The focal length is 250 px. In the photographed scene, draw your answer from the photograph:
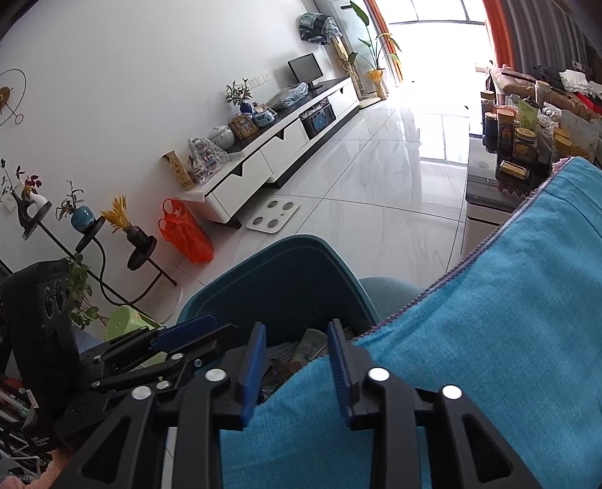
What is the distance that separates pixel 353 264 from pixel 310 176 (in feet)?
2.912

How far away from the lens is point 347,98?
218.1cm

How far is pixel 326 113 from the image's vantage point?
76.05 inches

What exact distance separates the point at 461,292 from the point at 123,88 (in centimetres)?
181.5

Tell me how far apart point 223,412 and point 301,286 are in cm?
22.0

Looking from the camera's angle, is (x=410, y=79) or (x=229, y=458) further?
(x=410, y=79)

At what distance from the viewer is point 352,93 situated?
7.356 ft

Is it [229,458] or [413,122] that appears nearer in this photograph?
[229,458]

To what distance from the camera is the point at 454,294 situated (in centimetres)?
11.5

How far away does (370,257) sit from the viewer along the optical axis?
1050 mm

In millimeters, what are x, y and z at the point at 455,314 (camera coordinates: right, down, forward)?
(79, 34, 105)

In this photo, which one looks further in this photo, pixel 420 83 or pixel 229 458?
pixel 420 83

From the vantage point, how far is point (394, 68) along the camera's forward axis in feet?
8.034

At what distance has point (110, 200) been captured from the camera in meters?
1.153

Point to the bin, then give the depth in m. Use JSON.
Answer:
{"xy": [293, 280], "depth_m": 0.275}

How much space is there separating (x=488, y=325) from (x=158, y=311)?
5.346ft

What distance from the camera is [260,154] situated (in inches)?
61.37

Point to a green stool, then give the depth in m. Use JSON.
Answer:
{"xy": [128, 324], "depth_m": 0.893}

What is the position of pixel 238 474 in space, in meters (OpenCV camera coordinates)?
(-0.030, 0.111, 0.079)
